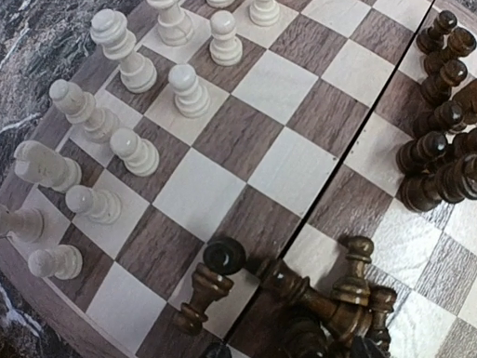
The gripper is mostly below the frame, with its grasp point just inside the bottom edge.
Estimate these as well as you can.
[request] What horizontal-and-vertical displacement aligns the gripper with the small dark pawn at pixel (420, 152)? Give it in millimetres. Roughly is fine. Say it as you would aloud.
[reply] Fifty-three millimetres to the right, fifty millimetres up
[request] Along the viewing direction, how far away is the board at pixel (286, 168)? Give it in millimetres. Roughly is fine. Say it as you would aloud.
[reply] One hundred thirty-six millimetres
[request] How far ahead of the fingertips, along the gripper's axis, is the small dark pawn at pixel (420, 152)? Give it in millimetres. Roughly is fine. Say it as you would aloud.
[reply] Fifty-five millimetres
